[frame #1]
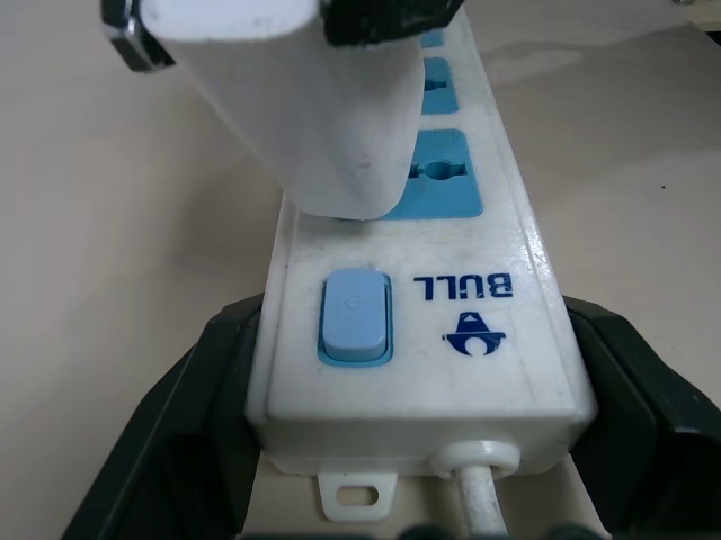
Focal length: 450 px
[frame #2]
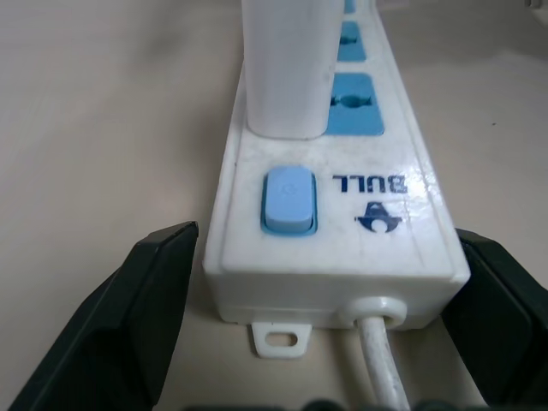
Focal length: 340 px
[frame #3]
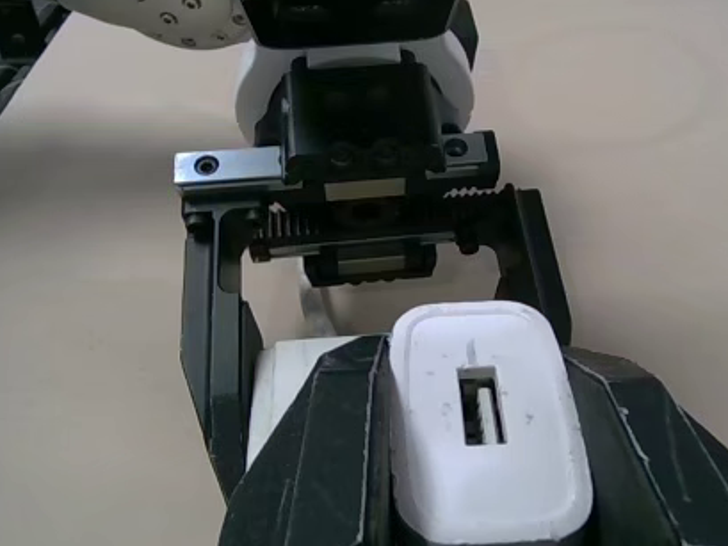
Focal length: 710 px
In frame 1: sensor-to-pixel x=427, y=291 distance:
8.2 centimetres
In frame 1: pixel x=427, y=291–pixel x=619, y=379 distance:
3.3 centimetres
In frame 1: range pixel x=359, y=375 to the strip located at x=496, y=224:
4.3 centimetres
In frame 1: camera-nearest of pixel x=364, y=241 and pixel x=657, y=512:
Pixel x=657, y=512
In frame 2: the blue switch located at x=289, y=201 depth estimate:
7.9 centimetres
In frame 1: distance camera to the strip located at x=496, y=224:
9.2 centimetres
